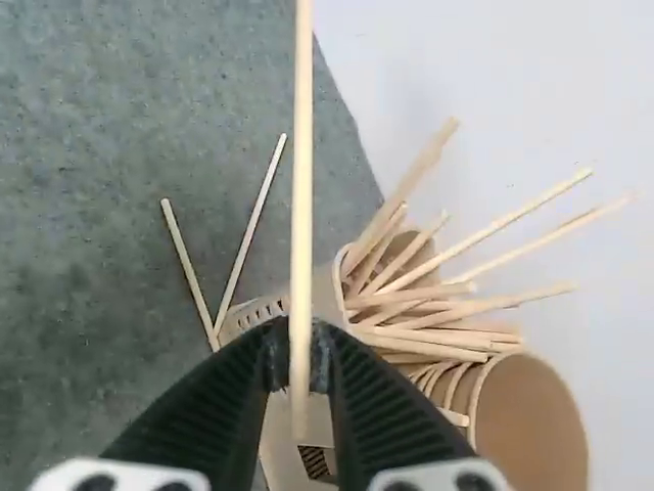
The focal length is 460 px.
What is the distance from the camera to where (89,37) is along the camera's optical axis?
0.352 m

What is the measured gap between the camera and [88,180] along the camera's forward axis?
1.045ft

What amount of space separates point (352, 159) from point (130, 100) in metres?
0.209

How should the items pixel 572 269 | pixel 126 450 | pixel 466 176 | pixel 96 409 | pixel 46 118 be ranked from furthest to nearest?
pixel 466 176
pixel 572 269
pixel 46 118
pixel 96 409
pixel 126 450

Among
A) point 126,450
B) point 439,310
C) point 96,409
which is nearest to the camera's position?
point 126,450

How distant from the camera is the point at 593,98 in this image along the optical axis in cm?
32.8

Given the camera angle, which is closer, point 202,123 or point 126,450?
point 126,450

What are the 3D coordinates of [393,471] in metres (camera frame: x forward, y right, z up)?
(0.078, 0.010, -0.038)

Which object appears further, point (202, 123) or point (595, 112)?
point (202, 123)

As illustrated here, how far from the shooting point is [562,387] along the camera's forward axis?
0.712 ft

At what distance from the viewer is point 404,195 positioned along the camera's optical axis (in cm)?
19.6

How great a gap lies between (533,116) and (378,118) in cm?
15.7

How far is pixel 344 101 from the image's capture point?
1.610 ft

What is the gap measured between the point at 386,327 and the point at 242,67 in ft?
0.985

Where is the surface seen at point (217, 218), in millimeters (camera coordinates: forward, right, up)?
(364, -95, 22)

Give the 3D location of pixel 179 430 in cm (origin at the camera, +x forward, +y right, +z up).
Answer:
(8.5, -2.9, -3.4)

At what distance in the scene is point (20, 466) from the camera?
25.1 centimetres

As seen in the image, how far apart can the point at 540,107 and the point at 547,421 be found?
23.8 centimetres

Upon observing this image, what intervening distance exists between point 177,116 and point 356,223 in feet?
0.601

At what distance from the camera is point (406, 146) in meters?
0.451

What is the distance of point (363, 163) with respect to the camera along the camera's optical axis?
47.6cm
